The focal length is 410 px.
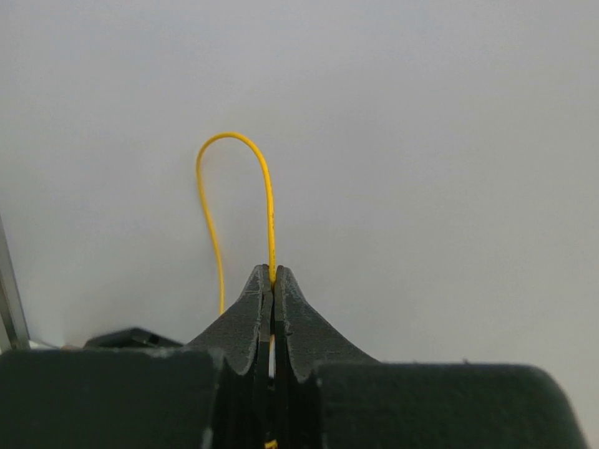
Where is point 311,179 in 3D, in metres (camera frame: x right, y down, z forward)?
(0.005, -0.020, 0.179)

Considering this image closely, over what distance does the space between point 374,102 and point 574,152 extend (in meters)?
0.075

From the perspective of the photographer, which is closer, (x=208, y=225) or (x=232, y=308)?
(x=232, y=308)

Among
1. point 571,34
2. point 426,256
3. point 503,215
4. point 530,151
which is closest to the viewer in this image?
point 571,34

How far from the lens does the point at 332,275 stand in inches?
8.59

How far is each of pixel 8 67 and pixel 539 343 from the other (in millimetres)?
293

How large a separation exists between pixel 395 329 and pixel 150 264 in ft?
0.496

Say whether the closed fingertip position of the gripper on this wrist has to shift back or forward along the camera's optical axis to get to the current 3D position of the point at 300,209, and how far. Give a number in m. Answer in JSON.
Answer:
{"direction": "forward", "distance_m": 0.043}

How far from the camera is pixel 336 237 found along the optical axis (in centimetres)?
19.9

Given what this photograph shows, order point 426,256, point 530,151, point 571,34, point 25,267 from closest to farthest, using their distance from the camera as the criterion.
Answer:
point 571,34, point 530,151, point 426,256, point 25,267

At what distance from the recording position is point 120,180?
199 millimetres

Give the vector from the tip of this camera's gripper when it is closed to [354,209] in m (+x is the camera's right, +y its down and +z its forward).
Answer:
(0.035, -0.027, 0.038)

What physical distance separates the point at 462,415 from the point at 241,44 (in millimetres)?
143

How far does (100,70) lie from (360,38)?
104 mm

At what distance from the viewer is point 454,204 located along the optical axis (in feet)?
0.576

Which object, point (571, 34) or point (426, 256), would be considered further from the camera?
point (426, 256)

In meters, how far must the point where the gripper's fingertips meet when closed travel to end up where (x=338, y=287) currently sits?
0.082

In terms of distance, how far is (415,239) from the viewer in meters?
0.192

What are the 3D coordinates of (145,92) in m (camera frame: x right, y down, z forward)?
(-0.064, -0.055, 0.164)

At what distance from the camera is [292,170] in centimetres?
17.8

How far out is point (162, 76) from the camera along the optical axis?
158 mm

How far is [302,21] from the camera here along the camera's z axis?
0.448 feet

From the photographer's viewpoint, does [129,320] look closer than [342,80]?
No

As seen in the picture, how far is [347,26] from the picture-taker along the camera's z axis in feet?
0.445

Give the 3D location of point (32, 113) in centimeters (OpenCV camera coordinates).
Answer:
(-12.4, -5.2, 18.0)

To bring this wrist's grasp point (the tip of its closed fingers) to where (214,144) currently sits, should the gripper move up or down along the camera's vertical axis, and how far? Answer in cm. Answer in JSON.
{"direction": "up", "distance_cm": 5.6}

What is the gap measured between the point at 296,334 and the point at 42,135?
0.174 m
